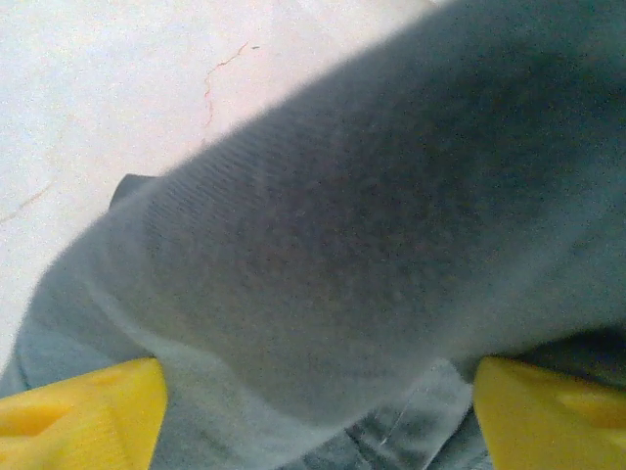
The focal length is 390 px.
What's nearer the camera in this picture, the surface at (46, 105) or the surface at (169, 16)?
The surface at (46, 105).
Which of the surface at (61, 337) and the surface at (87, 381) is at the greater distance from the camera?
The surface at (61, 337).
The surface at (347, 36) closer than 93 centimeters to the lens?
Yes.
